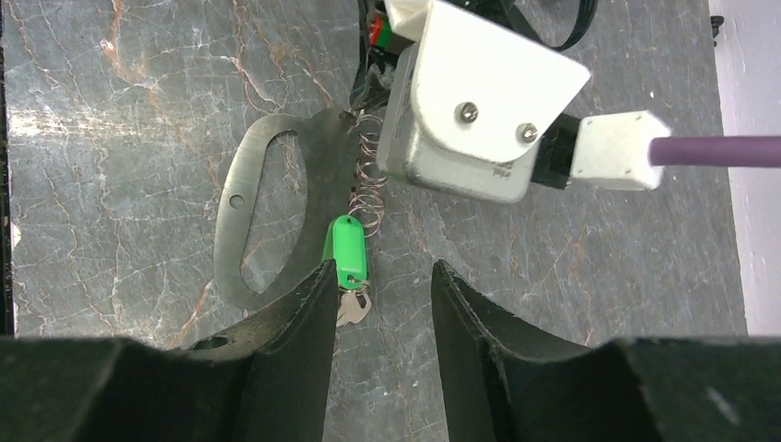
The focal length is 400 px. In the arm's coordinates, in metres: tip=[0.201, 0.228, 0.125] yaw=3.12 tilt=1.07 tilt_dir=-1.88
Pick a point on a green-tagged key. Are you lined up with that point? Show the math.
Green-tagged key: at (345, 243)
Going straight down, the gripper lands at: (301, 266)
Gap right in the picture ~ 0.023 m
Gap up in the picture ~ 0.014 m
Picture right, in the arm's axes = (cos(yaw), sin(yaw)) = (cos(3.12), sin(3.12)) = (-1.000, 0.022)
Picture up, in the arm's axes = (-sin(yaw), cos(yaw)) = (-0.022, -1.000)
Move = gap right * picture right + gap up * picture up = 0.023 * (-1.000, 0.022) + 0.014 * (-0.022, -1.000) = (-0.023, -0.013) m
Goal = tip + move = (0.201, 0.228) + (-0.023, -0.013) = (0.178, 0.215) m
Length of the move = sqrt((-0.023)**2 + (-0.013)**2) = 0.026 m
Lined up (within 0.02 m)? 0.026 >= 0.02, so no
